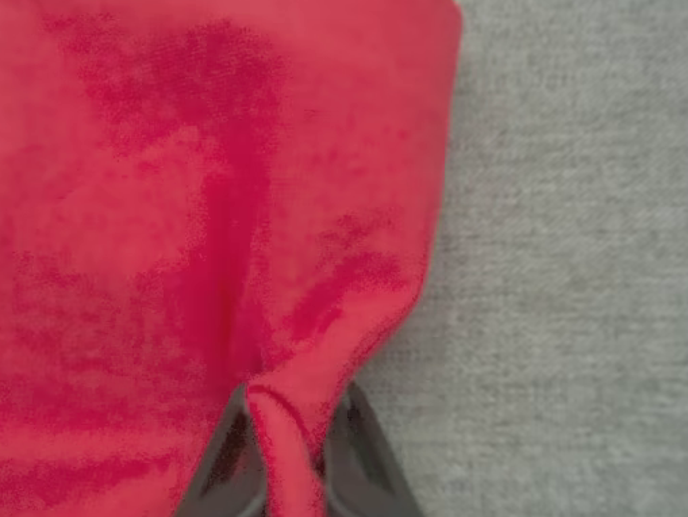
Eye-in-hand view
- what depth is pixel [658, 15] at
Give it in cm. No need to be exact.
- Depth: 13 cm.
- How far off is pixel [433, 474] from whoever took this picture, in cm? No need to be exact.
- Roughly 9 cm.
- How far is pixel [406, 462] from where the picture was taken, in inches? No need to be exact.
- Depth: 4 in.
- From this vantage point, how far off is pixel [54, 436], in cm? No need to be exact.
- Close to 9 cm.
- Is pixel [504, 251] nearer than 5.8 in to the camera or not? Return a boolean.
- true
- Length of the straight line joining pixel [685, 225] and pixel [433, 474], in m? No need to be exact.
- Roughly 0.05 m in a straight line.
